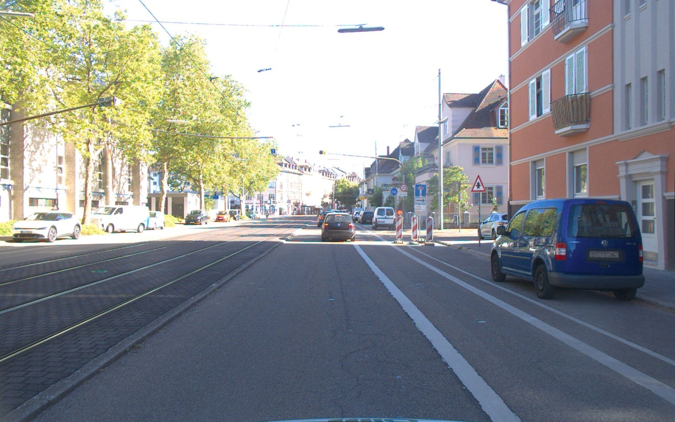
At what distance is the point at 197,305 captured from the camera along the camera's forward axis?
9034 millimetres

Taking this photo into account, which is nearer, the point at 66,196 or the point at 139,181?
the point at 66,196

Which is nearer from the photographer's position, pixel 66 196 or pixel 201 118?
pixel 66 196

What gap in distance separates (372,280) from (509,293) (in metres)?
3.05

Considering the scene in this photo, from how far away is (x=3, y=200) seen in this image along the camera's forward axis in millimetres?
35309

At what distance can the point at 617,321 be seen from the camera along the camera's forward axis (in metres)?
8.28

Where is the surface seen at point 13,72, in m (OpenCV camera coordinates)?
(-14.98, -5.83, 25.78)

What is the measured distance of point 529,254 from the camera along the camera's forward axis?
11167 mm

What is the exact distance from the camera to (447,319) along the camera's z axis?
813 cm

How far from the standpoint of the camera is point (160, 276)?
1229 centimetres

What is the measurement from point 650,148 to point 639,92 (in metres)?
1.56

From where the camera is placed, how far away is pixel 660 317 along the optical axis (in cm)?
866

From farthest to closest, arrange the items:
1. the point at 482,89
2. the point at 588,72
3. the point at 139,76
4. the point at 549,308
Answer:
the point at 482,89 > the point at 139,76 > the point at 588,72 > the point at 549,308

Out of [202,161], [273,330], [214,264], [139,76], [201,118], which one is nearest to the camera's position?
[273,330]

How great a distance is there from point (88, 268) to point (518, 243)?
32.7 feet

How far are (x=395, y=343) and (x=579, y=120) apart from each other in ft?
46.6

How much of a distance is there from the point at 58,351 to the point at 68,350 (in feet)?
0.32

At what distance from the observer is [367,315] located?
27.4 ft

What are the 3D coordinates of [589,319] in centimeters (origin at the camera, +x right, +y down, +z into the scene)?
(364, 158, 839)

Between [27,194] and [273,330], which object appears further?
[27,194]

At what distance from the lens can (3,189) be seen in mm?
35399

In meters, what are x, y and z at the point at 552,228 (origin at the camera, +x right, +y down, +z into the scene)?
(3.99, 0.39, 10.82)

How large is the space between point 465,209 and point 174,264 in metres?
34.5
